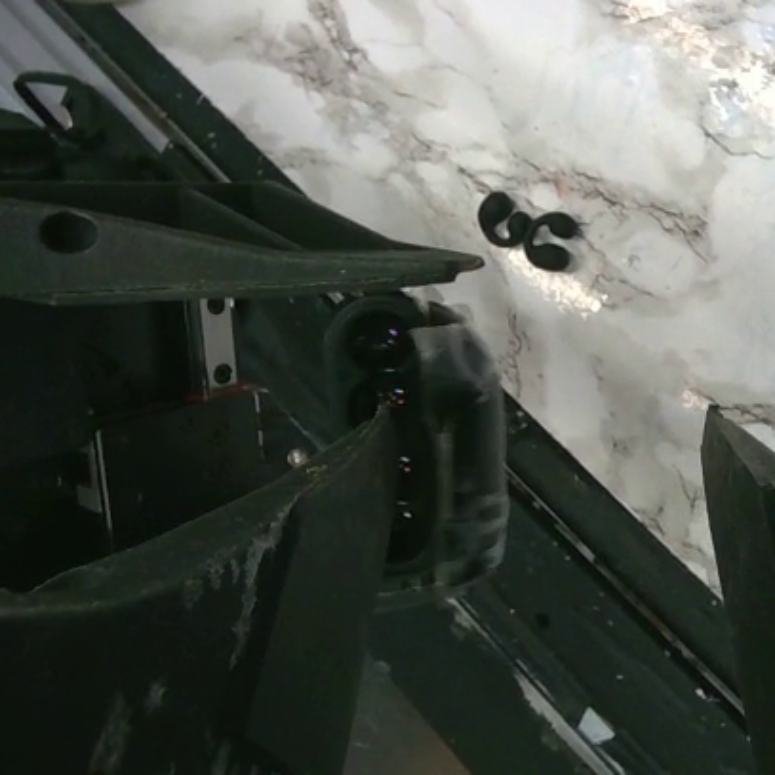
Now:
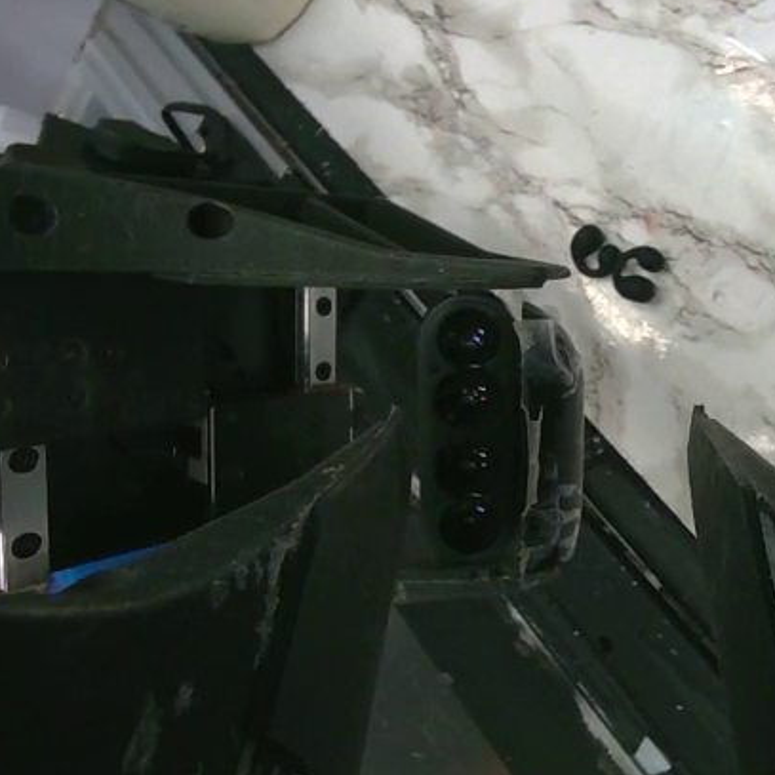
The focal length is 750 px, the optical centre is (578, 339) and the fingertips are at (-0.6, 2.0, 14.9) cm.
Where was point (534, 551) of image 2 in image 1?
[451, 565]
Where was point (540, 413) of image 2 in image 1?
[450, 425]
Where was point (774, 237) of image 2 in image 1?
[687, 196]
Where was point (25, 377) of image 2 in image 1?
out of view
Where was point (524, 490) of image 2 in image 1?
[438, 504]
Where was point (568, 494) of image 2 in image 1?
[486, 504]
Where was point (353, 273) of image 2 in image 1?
[243, 281]
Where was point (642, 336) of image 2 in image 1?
[559, 305]
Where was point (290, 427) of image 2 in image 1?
[190, 439]
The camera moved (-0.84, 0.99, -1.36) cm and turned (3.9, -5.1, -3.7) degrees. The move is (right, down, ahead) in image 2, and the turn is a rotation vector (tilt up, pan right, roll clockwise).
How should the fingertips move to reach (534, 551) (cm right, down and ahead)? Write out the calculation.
Same point in image 1: (451, 565)
Lens distortion: small
With the camera's turn undone = (451, 565) rotated by (-3.9, 5.1, 3.7) degrees = (501, 612)
Disparity in y = 612 - 551 = 61 px
Pixels from centre = 612 - 339 = 273 px
Depth = (focal length * move down - pixels from centre * move ahead) / disparity = (750 * 0.99 - 273 * (-1.36)) / 61 = (742.5 - (-371.28)) / 61 = 1113.78 / 61 = 18.3 cm
Right of the camera = (x - centre x) * depth / focal length = (534 - 578) * 18.3 / 750 = -1.1 cm
Down from the camera = (y - centre y) * depth / focal length = (551 - 339) * 18.3 / 750 = 5.2 cm
Offset = (right, down, depth) - fingertips = (-1.1, 5.2, 18.3) - (-0.6, 2.0, 14.9) = (-0.5, 3.2, 3.4) cm
Between the fingers? no
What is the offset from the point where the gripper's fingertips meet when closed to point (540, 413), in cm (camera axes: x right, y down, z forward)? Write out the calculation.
Same point in image 1: (450, 425)
Lens distortion: small
With the camera's turn undone = (450, 425) rotated by (-3.9, 5.1, 3.7) degrees = (510, 470)
Disparity in y = 470 - 413 = 57 px
Pixels from centre = 470 - 339 = 131 px
Depth = (focal length * move down - pixels from centre * move ahead) / disparity = (750 * 0.99 - 131 * (-1.36)) / 57 = (742.5 - (-178.16)) / 57 = 920.66 / 57 = 16.2 cm
Right of the camera = (x - centre x) * depth / focal length = (540 - 578) * 16.2 / 750 = -0.8 cm
Down from the camera = (y - centre y) * depth / focal length = (413 - 339) * 16.2 / 750 = 1.6 cm
Offset = (right, down, depth) - fingertips = (-0.8, 1.6, 16.2) - (-0.6, 2.0, 14.9) = (-0.2, -0.4, 1.3) cm
Between the fingers? maybe
